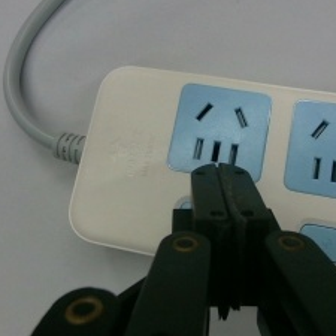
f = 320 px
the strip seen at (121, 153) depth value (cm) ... 12.2
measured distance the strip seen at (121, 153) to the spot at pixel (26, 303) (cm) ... 8.3
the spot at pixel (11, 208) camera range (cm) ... 15.6
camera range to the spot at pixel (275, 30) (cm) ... 15.4
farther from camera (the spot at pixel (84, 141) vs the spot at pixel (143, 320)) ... spot at pixel (84, 141)
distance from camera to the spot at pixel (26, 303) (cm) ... 14.5
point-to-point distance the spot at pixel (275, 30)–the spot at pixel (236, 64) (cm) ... 2.6
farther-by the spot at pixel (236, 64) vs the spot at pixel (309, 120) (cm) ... 4.1
